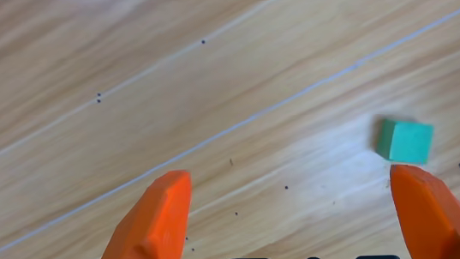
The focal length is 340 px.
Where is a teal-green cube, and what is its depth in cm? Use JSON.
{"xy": [404, 141], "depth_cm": 34.0}
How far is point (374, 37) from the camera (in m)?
0.360
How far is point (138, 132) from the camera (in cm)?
38.7
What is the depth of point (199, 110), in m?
0.380
